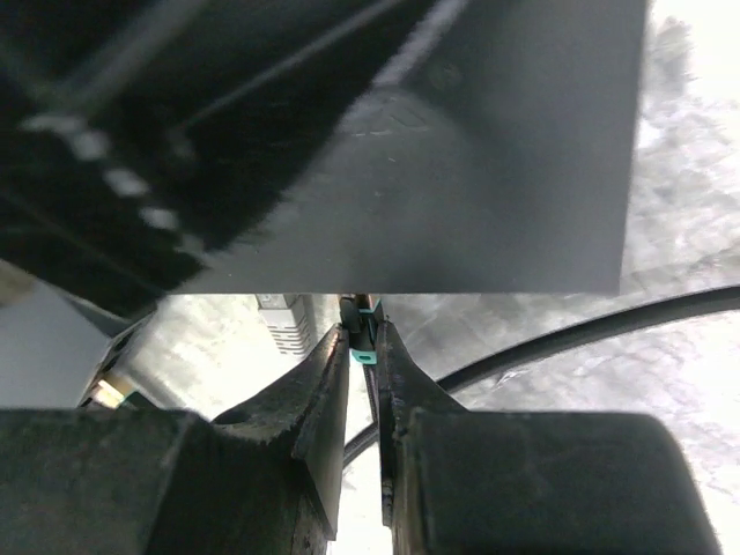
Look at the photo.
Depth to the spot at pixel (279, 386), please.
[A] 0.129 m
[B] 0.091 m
[B] 0.091 m
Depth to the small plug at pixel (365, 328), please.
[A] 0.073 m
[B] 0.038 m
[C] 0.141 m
[C] 0.141 m
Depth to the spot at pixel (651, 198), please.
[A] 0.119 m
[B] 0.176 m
[A] 0.119 m
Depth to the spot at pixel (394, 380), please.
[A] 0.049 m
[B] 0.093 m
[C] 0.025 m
[B] 0.093 m
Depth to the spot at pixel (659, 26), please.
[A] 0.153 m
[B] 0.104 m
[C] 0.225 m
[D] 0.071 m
[B] 0.104 m
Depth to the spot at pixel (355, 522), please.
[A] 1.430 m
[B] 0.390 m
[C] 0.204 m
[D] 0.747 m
[C] 0.204 m
